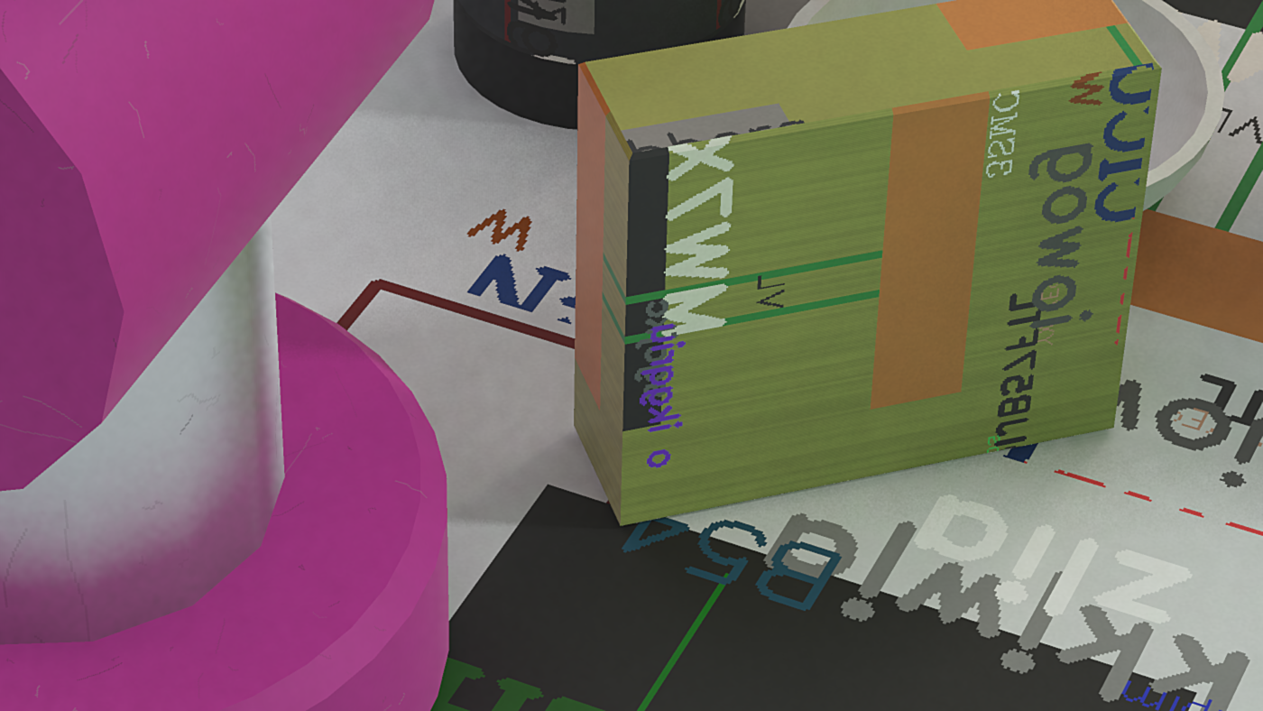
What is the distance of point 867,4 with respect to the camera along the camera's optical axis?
0.709 metres

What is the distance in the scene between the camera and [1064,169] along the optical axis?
1.973 feet

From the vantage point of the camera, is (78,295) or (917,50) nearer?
(78,295)

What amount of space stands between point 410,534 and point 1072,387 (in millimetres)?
127

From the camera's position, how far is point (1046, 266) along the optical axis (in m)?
0.614

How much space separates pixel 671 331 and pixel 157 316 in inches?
5.09

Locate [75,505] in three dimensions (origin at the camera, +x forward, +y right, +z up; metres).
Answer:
(0.532, -0.078, -0.021)

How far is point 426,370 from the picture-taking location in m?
0.652

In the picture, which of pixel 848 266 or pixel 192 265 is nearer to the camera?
pixel 192 265

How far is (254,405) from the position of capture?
54.9 centimetres

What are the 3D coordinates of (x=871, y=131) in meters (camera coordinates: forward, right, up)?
(0.584, 0.037, 0.035)

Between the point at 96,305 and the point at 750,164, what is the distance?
0.459ft

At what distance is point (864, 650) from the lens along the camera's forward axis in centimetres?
60.0

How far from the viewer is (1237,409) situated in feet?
2.125

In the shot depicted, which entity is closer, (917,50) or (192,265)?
(192,265)

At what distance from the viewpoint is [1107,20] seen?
60.3 cm

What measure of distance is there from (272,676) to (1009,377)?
14.8cm
